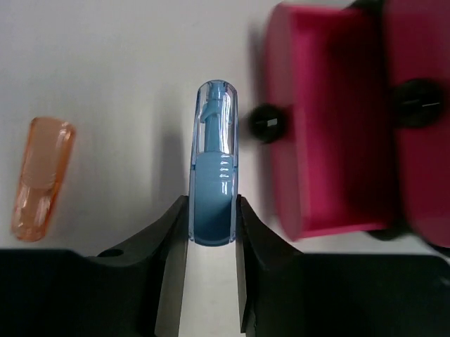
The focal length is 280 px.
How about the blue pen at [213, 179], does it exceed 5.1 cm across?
No.
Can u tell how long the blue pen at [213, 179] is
About 8.4 cm.
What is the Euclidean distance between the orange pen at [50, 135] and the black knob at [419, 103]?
About 23.4 cm.
